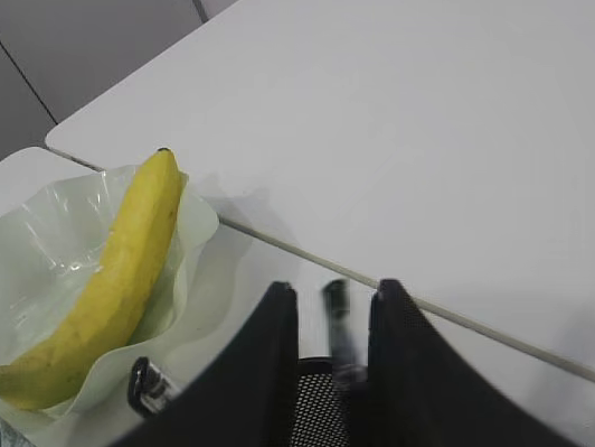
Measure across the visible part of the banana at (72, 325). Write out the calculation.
Real size ~ 16.2 cm
Opposite edges: (8, 402), (179, 201)
Size in the image = sqrt((179 - 8)**2 + (402 - 201)**2) = 264 px
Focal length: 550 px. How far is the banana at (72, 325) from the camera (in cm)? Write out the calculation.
Distance from the camera = focal length * real size / size in the image = 550 * 16.2 / 264 = 33.8 cm
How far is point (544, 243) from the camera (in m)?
0.346
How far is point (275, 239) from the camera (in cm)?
41.6
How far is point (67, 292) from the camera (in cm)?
42.3
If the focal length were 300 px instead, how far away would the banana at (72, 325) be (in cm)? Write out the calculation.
Distance from the camera = focal length * real size / size in the image = 300 * 16.2 / 264 = 18.4 cm
